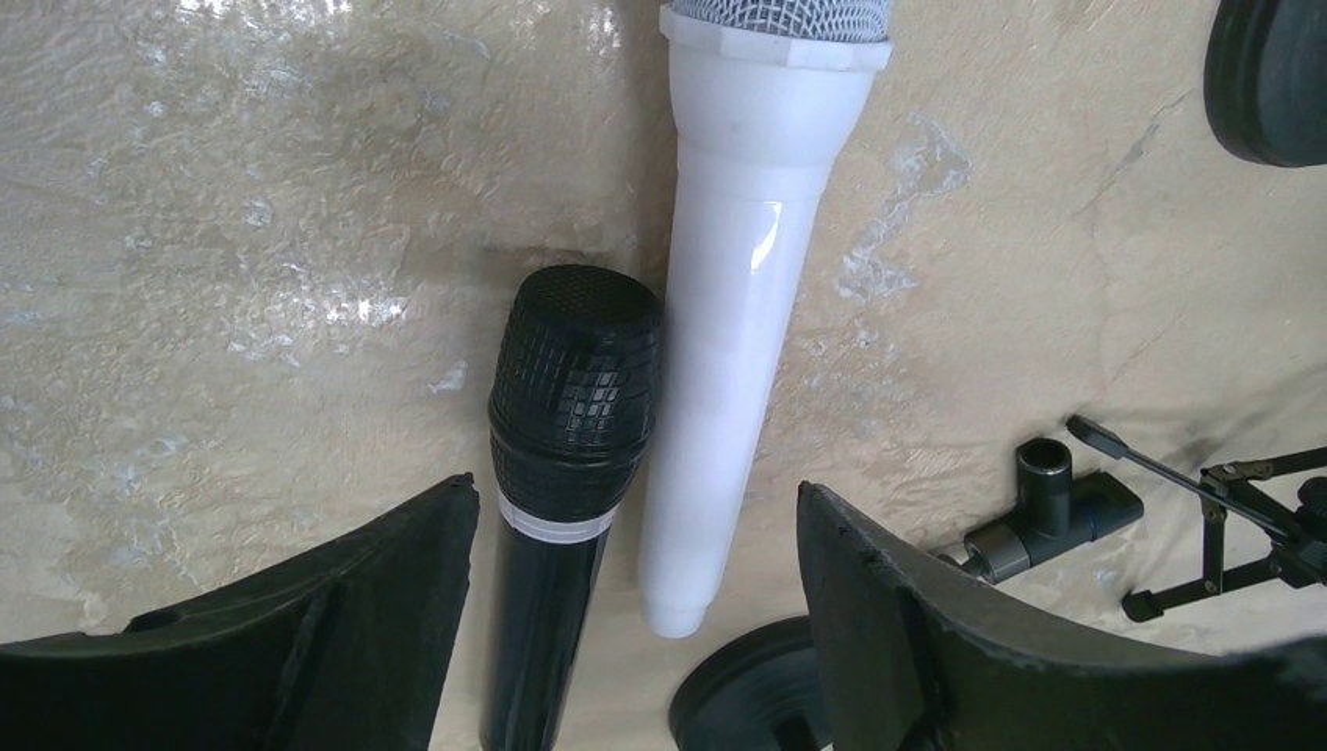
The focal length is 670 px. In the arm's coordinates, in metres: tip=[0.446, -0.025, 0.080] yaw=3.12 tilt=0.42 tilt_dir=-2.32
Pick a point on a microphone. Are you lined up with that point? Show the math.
Microphone: at (578, 355)
Going straight down, the gripper lands at: (615, 435)
Gap right in the picture ≈ -0.007 m
Gap up in the picture ≈ 0.022 m
Picture right, in the arm's axes = (cos(yaw), sin(yaw)) = (cos(3.12), sin(3.12)) = (-1.000, 0.022)
Picture up, in the arm's axes = (-sin(yaw), cos(yaw)) = (-0.022, -1.000)
Move = gap right × picture right + gap up × picture up = -0.007 × (-1.000, 0.022) + 0.022 × (-0.022, -1.000) = (0.007, -0.022) m
Goal = tip + move = (0.446, -0.025) + (0.007, -0.022) = (0.453, -0.047) m
Distance to move = √(0.007² + (-0.022)²) = 0.023 m
Lined up (within 0.02 m)? 0.023 ≥ 0.02, so no
